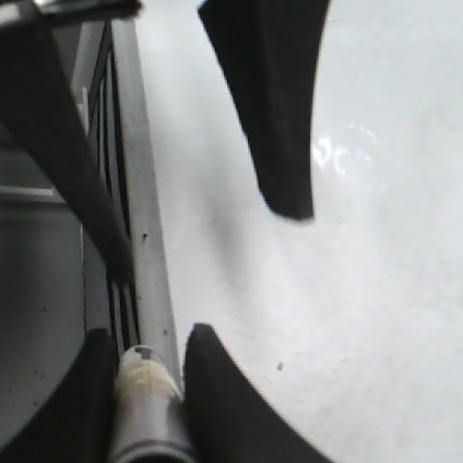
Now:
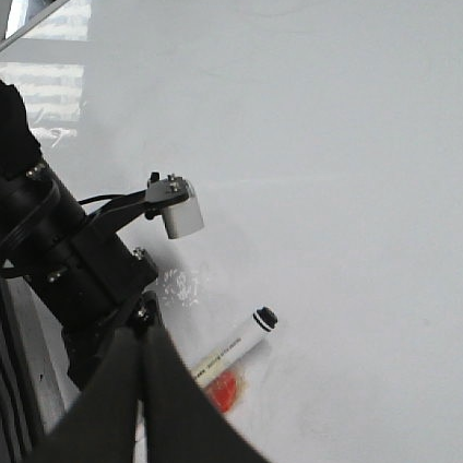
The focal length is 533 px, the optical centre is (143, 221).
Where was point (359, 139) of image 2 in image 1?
out of view
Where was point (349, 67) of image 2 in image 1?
out of view
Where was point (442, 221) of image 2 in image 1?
out of view
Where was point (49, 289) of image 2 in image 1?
moved
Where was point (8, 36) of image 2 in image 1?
out of view
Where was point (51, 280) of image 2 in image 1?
moved
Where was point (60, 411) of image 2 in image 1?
[162, 285]
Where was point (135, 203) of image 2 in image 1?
moved
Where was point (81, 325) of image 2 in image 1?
moved
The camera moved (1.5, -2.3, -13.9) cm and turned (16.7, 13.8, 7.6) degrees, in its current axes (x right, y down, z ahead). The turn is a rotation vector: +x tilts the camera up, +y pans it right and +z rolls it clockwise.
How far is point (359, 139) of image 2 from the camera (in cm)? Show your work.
Same point in image 1: out of view, so can't triangulate
Depth by eye ~ 40.7 cm
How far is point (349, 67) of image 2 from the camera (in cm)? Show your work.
Same point in image 1: out of view, so can't triangulate
Depth by eye ~ 44.2 cm
